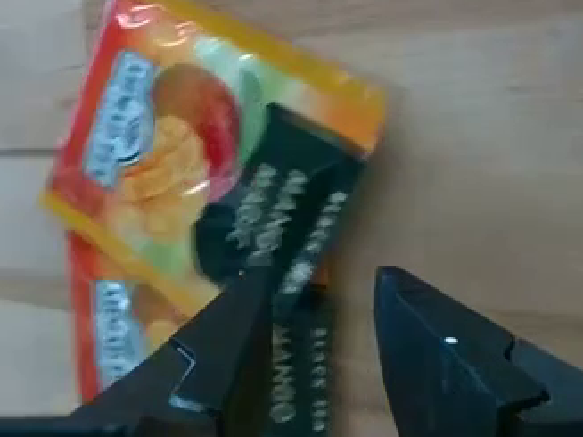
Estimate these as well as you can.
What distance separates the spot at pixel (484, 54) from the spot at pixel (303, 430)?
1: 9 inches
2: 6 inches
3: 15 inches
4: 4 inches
4

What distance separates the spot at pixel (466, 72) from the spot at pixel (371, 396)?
3 inches

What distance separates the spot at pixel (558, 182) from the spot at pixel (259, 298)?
2 inches

